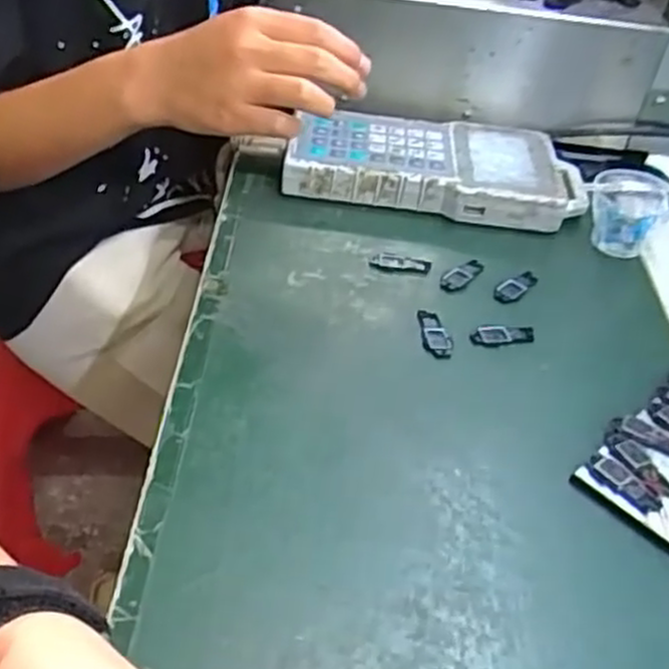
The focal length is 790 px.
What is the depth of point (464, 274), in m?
0.528
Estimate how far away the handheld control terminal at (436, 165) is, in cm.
60.2
